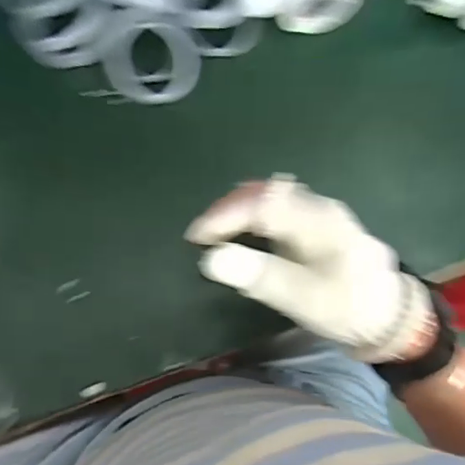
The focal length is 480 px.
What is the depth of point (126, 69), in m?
0.372
